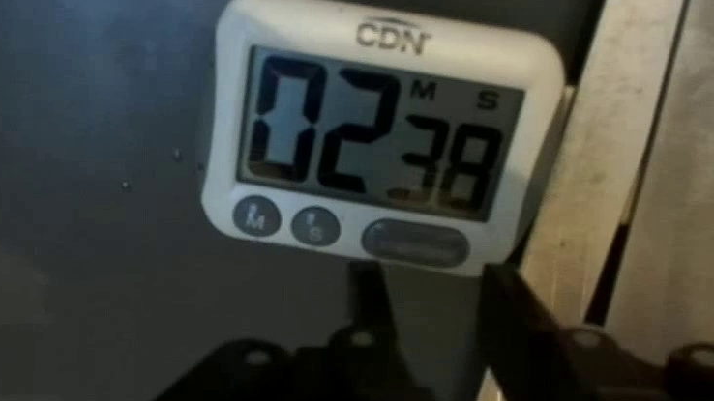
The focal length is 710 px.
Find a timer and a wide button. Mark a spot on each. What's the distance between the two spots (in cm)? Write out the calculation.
Timer: pixel (384, 104), depth ≈ 16.4 cm
Wide button: pixel (427, 244), depth ≈ 17.6 cm
Difference in the image plane ≈ 3.5 cm
Depth difference = 17.6 − 16.4 = 1.2 cm
Distance = √(difference in the image plane² + depth difference²) = √(3.5² + 1.2²) = 3.7 cm
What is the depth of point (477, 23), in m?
0.16
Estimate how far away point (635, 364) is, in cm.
12.6
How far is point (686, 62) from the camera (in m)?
0.17
